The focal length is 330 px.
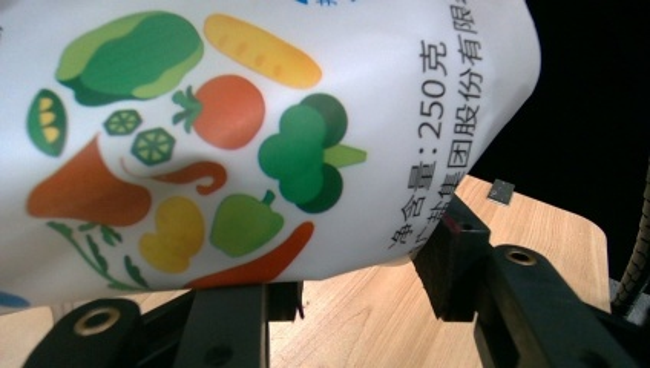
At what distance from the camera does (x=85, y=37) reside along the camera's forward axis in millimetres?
47

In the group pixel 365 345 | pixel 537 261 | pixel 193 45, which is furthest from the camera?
pixel 365 345

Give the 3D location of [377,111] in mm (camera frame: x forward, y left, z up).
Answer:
(53, -8, 12)

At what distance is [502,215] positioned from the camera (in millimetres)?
314

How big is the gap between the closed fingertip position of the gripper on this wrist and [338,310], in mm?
121

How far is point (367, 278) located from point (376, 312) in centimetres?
2.8

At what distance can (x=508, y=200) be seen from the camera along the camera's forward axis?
334 mm

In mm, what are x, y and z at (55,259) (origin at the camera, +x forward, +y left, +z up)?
(53, 44, -12)

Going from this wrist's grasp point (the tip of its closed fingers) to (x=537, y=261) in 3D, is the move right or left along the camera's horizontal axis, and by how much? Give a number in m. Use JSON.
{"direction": "right", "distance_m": 0.036}

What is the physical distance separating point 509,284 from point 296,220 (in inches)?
1.68

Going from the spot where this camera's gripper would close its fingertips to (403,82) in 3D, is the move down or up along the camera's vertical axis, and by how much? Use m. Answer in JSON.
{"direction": "up", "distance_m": 0.024}

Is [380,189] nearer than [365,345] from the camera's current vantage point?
Yes

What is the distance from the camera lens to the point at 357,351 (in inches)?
7.40

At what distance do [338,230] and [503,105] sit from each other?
39mm

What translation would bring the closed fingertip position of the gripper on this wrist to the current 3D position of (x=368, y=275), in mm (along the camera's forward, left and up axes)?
(125, -21, -58)

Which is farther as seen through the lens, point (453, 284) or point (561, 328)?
point (453, 284)

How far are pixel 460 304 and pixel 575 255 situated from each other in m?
0.27

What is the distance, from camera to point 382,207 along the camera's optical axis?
60mm

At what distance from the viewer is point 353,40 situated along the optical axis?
0.05 metres

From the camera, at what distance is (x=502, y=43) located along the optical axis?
58 mm

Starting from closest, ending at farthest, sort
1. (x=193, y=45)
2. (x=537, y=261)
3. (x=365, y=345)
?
(x=193, y=45) < (x=537, y=261) < (x=365, y=345)

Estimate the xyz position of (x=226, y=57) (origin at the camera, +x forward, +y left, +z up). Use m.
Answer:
(0.049, 0.015, 0.019)

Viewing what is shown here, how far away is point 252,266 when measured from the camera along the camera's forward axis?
60mm

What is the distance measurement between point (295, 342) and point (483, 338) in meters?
0.14

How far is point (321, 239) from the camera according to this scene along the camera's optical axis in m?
0.06

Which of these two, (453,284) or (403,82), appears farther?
(453,284)
